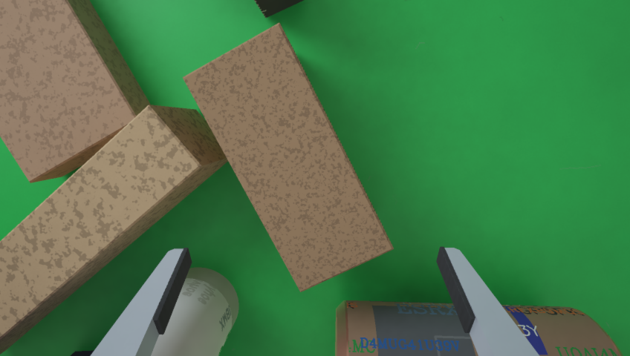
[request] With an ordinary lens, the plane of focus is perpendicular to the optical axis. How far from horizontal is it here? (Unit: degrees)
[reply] 9 deg
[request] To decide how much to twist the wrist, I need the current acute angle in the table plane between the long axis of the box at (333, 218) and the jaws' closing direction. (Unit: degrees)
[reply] 63 deg
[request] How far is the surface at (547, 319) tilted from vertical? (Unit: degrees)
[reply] 6 deg
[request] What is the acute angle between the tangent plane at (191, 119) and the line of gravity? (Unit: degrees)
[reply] 0 deg
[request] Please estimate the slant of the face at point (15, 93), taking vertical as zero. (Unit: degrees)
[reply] 90 deg
